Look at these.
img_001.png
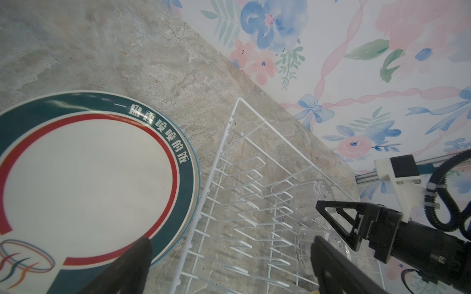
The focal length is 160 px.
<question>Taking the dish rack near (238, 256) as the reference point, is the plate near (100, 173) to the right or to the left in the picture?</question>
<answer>left</answer>
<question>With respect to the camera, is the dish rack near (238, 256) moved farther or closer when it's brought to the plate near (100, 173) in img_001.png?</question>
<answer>closer</answer>
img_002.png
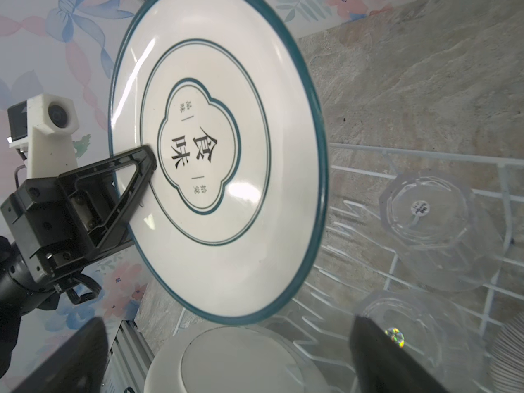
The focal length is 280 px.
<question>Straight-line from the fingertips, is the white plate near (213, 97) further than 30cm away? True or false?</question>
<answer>false</answer>
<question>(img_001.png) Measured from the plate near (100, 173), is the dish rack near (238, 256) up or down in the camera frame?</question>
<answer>down</answer>
